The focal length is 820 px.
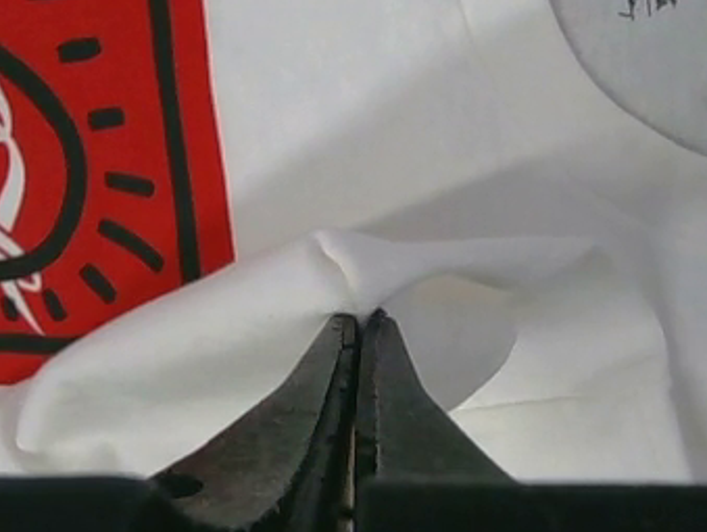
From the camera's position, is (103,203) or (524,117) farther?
(103,203)

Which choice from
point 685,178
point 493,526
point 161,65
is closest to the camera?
point 493,526

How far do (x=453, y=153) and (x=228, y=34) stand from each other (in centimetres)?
7.5

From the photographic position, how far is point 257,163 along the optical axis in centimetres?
24.8

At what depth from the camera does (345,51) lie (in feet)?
0.764

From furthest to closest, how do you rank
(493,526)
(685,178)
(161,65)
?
(161,65) > (685,178) > (493,526)

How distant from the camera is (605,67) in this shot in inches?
8.54

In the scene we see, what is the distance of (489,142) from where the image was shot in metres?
0.230

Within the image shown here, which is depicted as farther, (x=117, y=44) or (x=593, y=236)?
(x=117, y=44)

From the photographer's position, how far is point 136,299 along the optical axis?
270 millimetres

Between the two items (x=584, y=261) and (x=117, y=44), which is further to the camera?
(x=117, y=44)

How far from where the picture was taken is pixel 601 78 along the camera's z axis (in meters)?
0.218

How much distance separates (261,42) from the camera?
0.238m

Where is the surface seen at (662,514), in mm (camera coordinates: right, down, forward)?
(12, 10, 33)

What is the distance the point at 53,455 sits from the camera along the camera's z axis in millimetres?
276

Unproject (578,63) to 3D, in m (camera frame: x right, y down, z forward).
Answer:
(0.061, -0.055, 0.218)

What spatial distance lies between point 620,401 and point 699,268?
0.146 feet

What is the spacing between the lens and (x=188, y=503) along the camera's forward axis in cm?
7.0

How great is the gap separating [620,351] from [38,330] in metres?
0.189

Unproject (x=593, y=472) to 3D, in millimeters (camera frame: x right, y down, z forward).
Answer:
(71, 61, 242)

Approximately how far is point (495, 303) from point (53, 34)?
157 millimetres

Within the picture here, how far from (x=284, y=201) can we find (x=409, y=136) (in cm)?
4.3

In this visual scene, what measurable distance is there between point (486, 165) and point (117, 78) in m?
0.115
